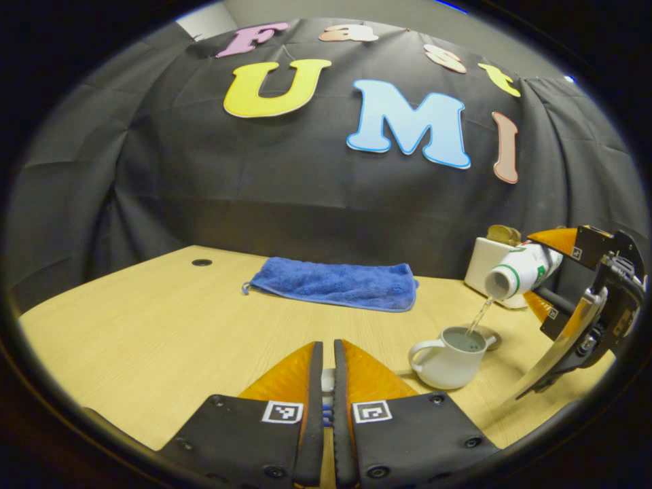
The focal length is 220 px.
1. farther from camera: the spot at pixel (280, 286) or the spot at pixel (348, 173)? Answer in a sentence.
The spot at pixel (348, 173) sits farther back.
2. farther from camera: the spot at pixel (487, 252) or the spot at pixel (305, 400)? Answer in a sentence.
The spot at pixel (487, 252) sits farther back.
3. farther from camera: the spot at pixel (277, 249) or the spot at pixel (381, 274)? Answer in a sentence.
The spot at pixel (277, 249) sits farther back.
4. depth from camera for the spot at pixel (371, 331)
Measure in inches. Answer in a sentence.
I'd estimate 12.7 inches.
